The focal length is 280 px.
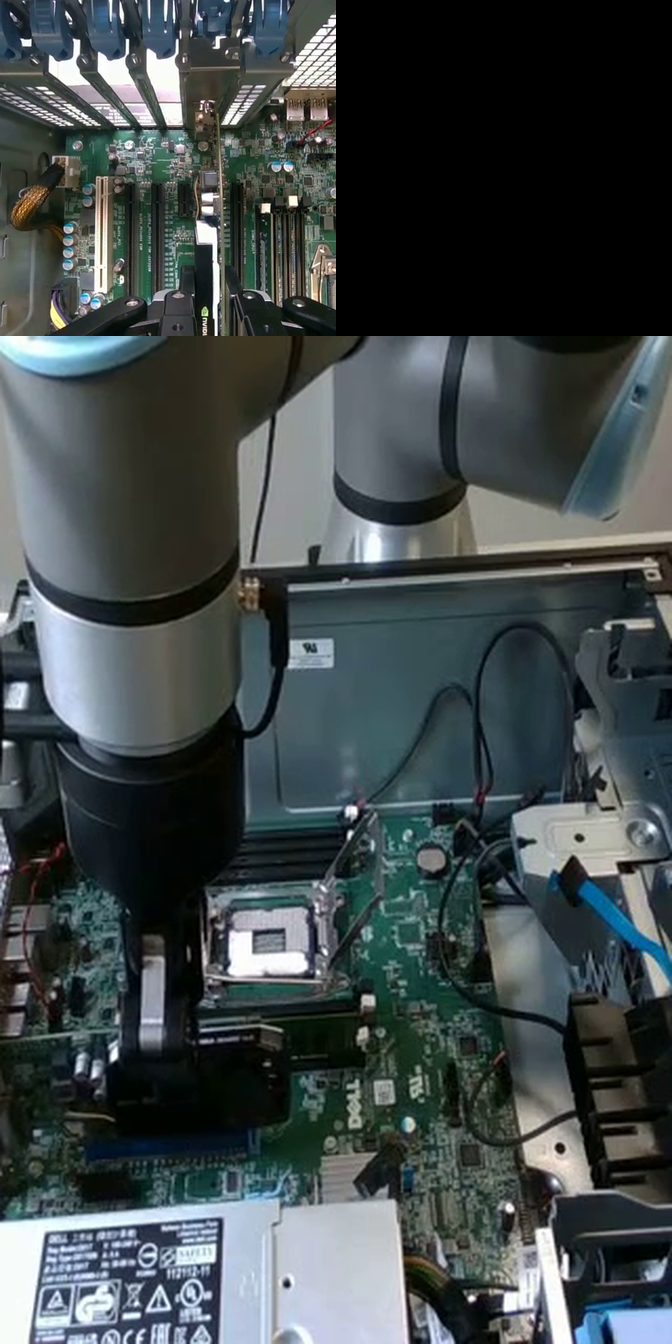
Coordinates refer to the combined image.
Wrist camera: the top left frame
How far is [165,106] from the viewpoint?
163 mm

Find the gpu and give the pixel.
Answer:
(211, 231)

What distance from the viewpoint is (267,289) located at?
20.6 cm

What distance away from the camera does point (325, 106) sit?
197mm

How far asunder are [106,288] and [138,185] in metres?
0.080

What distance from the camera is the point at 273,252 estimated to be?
0.681 ft

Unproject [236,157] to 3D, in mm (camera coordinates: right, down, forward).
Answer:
(54, -8, 216)

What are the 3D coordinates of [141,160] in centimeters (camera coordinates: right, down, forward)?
(-2.1, -0.6, 22.2)

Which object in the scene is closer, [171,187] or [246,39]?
[246,39]

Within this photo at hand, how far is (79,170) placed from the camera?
0.723ft

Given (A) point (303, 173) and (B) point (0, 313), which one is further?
(A) point (303, 173)

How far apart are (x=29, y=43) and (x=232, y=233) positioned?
0.175m

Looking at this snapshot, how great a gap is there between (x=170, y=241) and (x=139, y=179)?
0.177ft

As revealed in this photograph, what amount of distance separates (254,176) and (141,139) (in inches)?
3.71

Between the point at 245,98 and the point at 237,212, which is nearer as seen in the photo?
the point at 245,98

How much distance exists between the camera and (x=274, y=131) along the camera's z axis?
8.45 inches

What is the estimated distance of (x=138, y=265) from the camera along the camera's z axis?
21.5cm

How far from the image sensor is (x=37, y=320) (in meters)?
0.195
